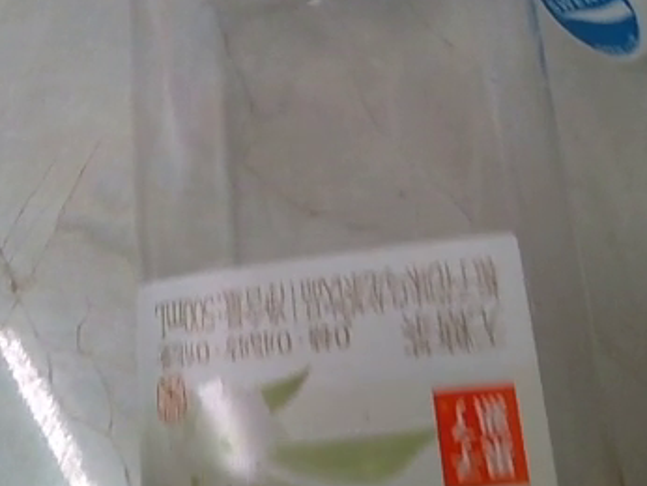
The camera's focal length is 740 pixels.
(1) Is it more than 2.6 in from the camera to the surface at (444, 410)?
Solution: yes
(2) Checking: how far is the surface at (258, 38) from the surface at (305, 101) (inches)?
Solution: roughly 0.8 in
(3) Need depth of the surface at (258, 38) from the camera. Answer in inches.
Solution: roughly 6.7 in
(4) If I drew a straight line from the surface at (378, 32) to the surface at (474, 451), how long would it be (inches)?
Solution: roughly 4.0 in
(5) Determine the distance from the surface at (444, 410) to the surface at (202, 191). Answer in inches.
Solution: roughly 3.4 in
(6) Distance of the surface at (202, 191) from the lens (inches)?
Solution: roughly 6.4 in
